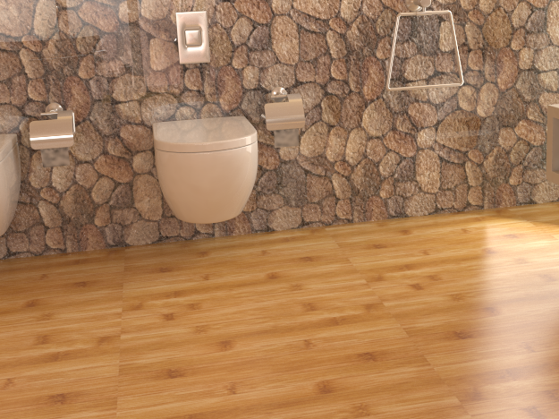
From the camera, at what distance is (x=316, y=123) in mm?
3254

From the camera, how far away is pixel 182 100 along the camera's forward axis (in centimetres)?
314

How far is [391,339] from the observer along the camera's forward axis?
7.65ft

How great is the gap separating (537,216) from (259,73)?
1.33 m

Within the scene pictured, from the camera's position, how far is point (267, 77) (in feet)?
10.4

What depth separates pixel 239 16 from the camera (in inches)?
121

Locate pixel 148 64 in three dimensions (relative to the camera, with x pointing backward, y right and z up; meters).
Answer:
(-3.07, -0.51, 0.57)

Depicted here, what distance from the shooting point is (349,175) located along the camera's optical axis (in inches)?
131

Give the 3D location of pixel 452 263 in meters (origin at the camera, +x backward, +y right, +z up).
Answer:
(-2.90, 0.63, -0.20)

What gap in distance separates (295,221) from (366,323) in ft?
3.20

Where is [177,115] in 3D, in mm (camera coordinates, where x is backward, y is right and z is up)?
(-3147, -405, 372)

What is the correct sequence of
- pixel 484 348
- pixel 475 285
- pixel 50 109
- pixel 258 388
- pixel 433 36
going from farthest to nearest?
pixel 433 36
pixel 50 109
pixel 475 285
pixel 484 348
pixel 258 388

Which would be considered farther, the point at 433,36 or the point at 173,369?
the point at 433,36

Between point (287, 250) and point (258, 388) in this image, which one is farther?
point (287, 250)

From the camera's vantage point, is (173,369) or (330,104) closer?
(173,369)

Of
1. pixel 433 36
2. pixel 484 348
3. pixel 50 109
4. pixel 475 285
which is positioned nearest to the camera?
pixel 484 348

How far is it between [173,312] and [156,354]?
291mm

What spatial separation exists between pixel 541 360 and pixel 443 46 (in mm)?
1545

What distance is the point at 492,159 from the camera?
3432mm

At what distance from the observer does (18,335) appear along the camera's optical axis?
2.51 meters

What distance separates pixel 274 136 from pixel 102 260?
840 millimetres

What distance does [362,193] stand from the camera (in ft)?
11.1

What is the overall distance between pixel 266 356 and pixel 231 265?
2.54 feet
